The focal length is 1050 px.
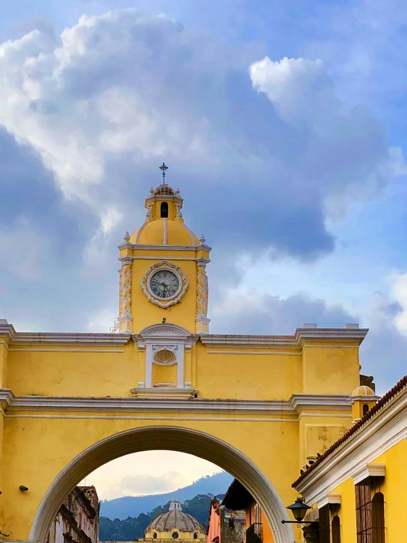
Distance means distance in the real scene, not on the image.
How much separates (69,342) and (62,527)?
67.1 ft

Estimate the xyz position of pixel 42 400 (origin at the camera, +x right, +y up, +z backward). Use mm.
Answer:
(-4724, -3799, -30369)

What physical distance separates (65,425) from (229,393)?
4955mm

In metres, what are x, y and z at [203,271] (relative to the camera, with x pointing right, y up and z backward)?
(-0.02, -0.04, -32.77)

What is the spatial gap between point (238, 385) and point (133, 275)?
4737 mm

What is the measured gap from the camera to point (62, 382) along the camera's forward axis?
3076 centimetres

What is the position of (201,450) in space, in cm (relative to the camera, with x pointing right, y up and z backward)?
(-6, -561, -3254)

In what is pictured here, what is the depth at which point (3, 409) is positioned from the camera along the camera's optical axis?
3005 cm

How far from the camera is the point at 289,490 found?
30.1 metres

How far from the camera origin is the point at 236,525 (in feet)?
210

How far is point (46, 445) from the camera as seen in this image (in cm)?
3020

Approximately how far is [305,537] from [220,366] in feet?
18.6

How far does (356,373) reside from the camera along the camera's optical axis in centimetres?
3090

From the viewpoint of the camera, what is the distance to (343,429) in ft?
98.7

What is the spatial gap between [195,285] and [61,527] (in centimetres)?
2026

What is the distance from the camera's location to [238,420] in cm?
3067

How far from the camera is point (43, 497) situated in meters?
29.7

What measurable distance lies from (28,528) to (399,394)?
49.7 ft
